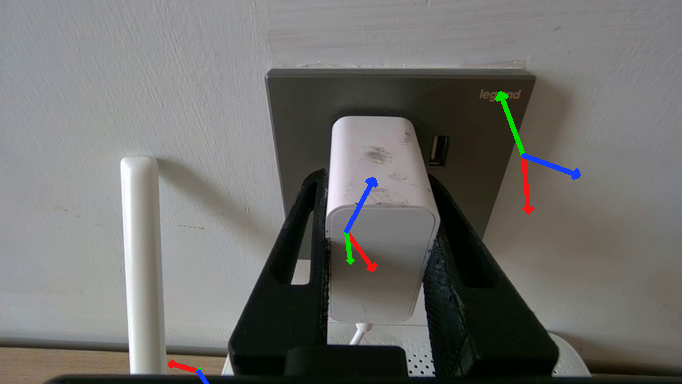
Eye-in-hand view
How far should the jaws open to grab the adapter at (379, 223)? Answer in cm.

A gripper closing on the adapter at (379, 223) needs an opening of about 3.0 centimetres.

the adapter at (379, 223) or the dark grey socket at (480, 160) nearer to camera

Between the adapter at (379, 223) and the dark grey socket at (480, 160), the lens is nearest to the adapter.

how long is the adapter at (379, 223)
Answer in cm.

The estimate for the length of the adapter at (379, 223) is 7.1 centimetres.

